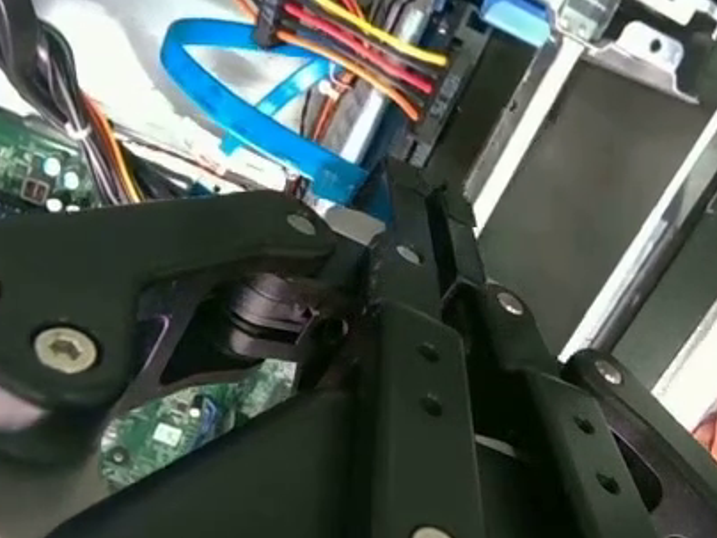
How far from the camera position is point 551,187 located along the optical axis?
0.299 meters

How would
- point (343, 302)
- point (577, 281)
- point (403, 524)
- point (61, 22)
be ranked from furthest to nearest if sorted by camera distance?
point (61, 22) > point (577, 281) > point (343, 302) > point (403, 524)

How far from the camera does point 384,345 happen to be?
0.089m

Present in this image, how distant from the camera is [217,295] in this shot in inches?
4.21

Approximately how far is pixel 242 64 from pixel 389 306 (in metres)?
0.255

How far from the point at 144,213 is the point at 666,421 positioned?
0.085m

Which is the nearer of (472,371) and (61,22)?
(472,371)

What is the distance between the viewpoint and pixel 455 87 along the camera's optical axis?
0.180 meters

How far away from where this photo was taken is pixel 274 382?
1.228 feet

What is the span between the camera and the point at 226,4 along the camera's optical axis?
0.312m

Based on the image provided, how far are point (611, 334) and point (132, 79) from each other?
24.2 cm

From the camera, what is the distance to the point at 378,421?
76 mm

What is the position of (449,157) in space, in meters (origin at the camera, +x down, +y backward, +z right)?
(-0.030, -0.188, 0.025)

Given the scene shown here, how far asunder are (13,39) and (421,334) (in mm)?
177

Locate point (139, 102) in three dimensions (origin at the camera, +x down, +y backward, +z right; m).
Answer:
(-0.078, -0.328, -0.102)

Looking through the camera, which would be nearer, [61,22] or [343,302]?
[343,302]

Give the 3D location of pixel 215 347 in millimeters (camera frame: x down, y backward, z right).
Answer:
(12, -107, -22)

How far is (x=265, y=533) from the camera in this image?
0.218 ft

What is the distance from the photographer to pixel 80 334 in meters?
0.072

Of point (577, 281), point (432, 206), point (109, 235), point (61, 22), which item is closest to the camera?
point (109, 235)

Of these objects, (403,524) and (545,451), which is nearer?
(403,524)

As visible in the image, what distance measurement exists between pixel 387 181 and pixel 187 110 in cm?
21.5

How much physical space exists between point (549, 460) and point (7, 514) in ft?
0.194
